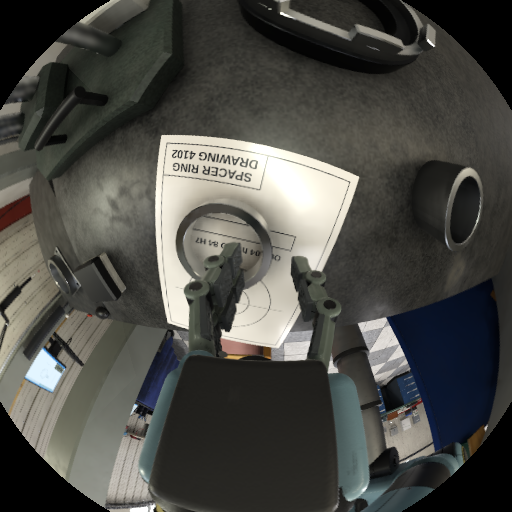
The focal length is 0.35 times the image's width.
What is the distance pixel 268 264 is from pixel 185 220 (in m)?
0.094

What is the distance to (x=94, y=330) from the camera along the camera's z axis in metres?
1.299

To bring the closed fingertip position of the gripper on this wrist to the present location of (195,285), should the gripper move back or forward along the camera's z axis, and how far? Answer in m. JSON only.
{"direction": "back", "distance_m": 0.052}

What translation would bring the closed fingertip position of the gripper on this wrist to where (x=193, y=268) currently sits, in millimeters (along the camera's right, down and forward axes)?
(-80, 2, 47)

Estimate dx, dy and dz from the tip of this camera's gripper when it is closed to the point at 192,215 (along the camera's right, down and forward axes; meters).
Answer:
(-0.069, -0.051, 0.014)

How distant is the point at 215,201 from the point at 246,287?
0.324ft

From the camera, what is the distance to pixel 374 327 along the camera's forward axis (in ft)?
5.139

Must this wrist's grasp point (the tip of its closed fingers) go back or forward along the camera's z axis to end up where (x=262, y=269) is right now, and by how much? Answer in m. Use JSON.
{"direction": "forward", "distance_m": 0.038}

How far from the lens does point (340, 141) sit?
13.3 centimetres

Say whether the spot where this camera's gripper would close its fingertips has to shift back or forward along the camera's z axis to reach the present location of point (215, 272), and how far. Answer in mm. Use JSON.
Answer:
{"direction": "back", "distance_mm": 40}

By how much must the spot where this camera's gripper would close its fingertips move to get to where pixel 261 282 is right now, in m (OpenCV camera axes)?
(-0.002, 0.021, 0.074)

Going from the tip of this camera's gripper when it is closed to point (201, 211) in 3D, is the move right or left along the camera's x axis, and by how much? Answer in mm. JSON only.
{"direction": "left", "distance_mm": 60}

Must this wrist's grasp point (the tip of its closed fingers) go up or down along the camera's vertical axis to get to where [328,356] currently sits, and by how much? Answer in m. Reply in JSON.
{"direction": "down", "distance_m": 0.036}

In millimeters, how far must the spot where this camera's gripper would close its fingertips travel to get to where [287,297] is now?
100

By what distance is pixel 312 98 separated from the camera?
11.4 centimetres

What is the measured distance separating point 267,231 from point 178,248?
0.096 metres

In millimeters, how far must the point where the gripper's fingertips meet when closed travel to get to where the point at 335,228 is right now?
94

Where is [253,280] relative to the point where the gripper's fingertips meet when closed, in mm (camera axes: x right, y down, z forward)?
(-12, 15, 46)

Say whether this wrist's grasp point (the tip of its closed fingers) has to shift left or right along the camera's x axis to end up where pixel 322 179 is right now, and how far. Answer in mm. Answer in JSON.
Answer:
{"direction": "right", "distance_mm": 56}

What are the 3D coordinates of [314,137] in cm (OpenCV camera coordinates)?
(5.5, -11.1, 13.4)
